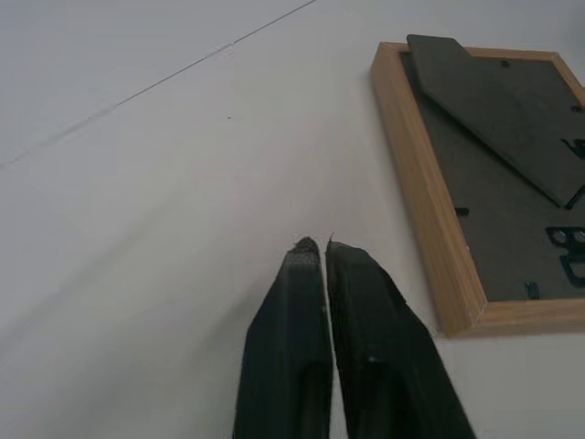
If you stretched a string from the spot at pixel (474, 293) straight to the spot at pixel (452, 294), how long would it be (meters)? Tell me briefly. Between the spot at pixel (474, 293) and the spot at pixel (452, 294), the distance is 0.009m.
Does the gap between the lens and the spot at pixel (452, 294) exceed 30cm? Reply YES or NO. NO
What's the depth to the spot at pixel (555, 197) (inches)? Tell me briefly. Along the camera's viewing axis, the spot at pixel (555, 197) is 6.3in out.
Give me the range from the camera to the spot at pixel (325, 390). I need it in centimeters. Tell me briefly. The z-distance from the camera to the spot at pixel (325, 390) is 6.1cm.
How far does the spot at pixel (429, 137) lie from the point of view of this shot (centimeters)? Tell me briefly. From where the picture was taken, the spot at pixel (429, 137) is about 17.5cm away.
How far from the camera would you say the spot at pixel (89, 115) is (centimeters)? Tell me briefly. The camera is separated from the spot at pixel (89, 115) by 20.2cm.
